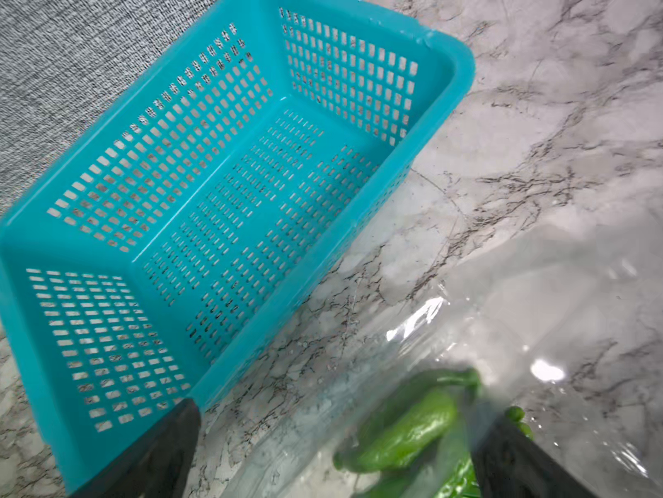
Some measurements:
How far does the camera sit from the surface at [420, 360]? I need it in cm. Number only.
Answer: 21.9
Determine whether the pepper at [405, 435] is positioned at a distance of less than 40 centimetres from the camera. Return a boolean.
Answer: True
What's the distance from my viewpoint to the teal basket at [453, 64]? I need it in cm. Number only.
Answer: 18.0
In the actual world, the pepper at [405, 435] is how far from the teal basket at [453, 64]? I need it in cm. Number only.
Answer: 22.7
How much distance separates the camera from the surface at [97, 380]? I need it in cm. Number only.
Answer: 19.7
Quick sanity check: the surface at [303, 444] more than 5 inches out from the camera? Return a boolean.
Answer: True
